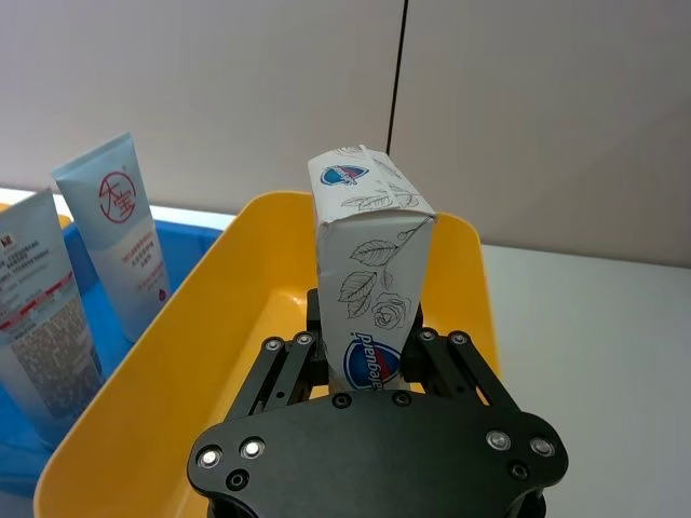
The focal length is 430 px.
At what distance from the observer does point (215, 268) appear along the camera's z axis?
0.315m

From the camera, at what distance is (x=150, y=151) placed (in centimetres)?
54.6

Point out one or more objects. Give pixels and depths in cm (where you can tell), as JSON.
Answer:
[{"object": "pack", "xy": [367, 281], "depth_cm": 12.3}, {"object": "bin", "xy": [195, 357]}]

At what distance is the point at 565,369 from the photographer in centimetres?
40.7

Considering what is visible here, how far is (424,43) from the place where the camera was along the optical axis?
1.352ft

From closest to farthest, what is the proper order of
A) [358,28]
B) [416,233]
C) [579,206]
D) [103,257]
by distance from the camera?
[416,233] < [103,257] < [358,28] < [579,206]

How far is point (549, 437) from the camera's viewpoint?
0.109 m

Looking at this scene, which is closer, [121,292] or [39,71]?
[121,292]

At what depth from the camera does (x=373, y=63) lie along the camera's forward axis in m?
0.441

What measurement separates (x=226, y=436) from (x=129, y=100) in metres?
0.516

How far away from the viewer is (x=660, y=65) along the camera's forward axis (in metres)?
0.395

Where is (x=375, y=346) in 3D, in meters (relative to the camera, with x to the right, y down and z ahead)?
(0.009, 0.030, 0.139)

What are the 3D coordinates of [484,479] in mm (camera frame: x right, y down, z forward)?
(32, 52, 97)

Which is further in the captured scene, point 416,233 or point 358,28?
point 358,28

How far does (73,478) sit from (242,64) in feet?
1.372

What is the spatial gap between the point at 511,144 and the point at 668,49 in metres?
0.155

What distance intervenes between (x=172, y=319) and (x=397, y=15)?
0.350 m

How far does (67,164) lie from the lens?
0.261 metres
